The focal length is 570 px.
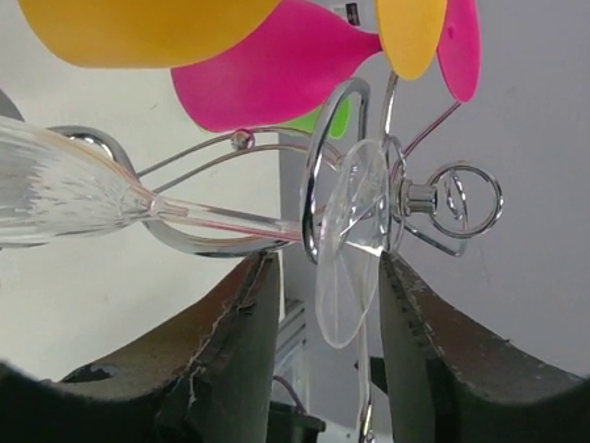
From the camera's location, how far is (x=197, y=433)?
62 millimetres

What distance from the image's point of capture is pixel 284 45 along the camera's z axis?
30.9cm

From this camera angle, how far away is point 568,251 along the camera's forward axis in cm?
81.3

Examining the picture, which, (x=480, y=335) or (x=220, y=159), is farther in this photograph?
(x=220, y=159)

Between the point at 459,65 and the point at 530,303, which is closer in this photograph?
the point at 459,65

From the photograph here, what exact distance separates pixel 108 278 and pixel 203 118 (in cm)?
26.9

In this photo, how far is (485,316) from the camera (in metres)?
0.89

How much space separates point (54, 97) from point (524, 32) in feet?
2.01

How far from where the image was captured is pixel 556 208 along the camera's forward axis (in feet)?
2.64

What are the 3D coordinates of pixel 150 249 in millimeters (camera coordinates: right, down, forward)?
(-151, 28, 615)

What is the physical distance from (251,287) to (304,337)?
0.92 m

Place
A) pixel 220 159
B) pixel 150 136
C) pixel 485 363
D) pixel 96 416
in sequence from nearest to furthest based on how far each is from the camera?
pixel 96 416
pixel 485 363
pixel 150 136
pixel 220 159

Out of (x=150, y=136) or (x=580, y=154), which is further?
(x=580, y=154)

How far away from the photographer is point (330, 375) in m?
1.02

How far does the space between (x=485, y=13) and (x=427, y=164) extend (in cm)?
23.4

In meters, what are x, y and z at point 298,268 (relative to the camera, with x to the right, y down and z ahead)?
(0.008, 0.080, 0.980)

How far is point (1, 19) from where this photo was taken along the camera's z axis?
439 mm

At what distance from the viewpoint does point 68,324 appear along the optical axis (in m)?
0.52

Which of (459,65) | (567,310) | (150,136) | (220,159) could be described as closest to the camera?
(459,65)

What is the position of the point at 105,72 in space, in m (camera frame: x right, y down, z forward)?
(-0.177, -0.140, 0.540)

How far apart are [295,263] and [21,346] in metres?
0.55

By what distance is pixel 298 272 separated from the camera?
3.222 ft
